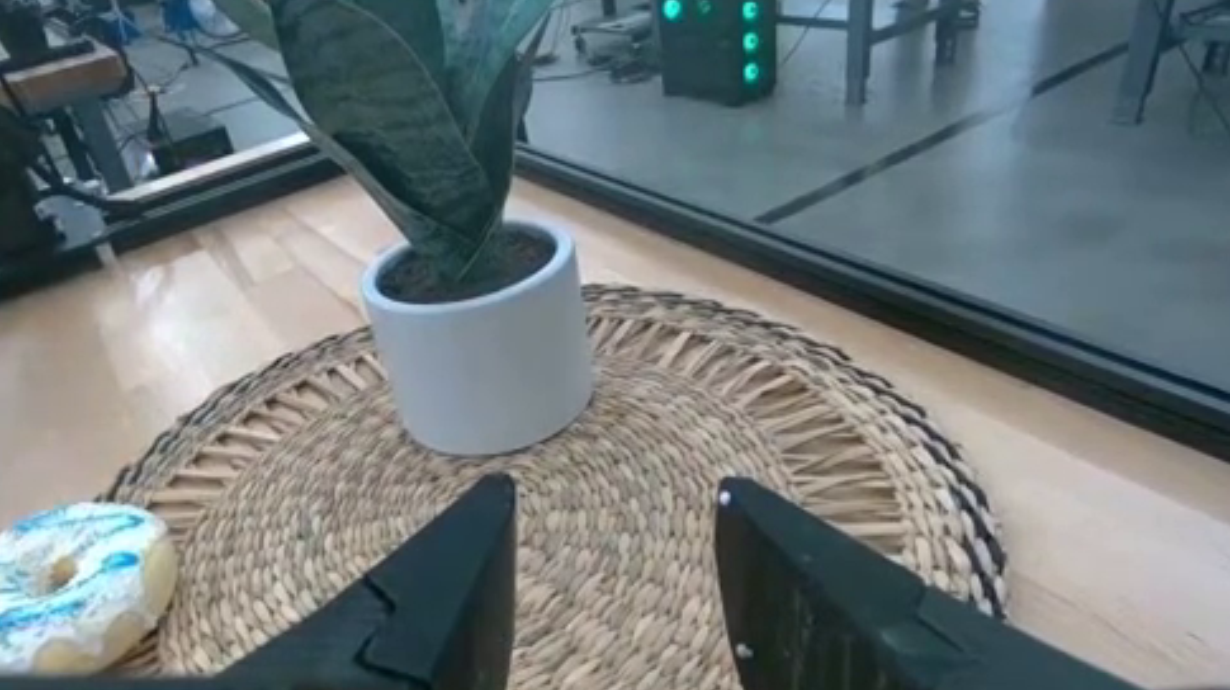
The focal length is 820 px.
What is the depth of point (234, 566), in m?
0.334
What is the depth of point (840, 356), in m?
0.383
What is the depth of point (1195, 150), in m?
2.150
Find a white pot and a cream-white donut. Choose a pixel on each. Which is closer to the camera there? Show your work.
White pot: pixel (485, 356), depth ≈ 33.9 cm
Cream-white donut: pixel (59, 597), depth ≈ 29.1 cm
Comparison: 29.1 < 33.9
Closer to the camera: cream-white donut
